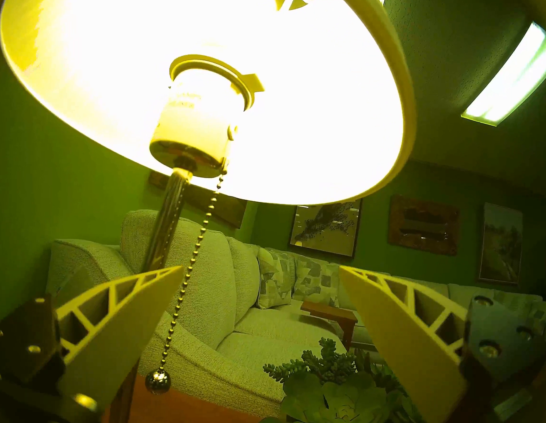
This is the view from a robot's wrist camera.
1. Answer this for the image: point (399, 148) closer to the camera than point (476, 191)?
Options: No | Yes
Yes
2. Say the depth of point (145, 131).
Options: 74.0 centimeters | 36.5 centimeters | 150.1 centimeters | 18.0 centimeters
18.0 centimeters
3. Please compare point (160, 148) and point (275, 116) and say which is nearer to the camera.
Options: point (160, 148) | point (275, 116)
point (160, 148)
4. depth from camera for point (54, 270)
Options: 49.3 centimeters | 74.6 centimeters | 32.6 centimeters
49.3 centimeters
5. What's the camera depth reading for point (75, 254)?
Options: 34.8 centimeters | 49.7 centimeters | 24.4 centimeters | 70.9 centimeters
49.7 centimeters
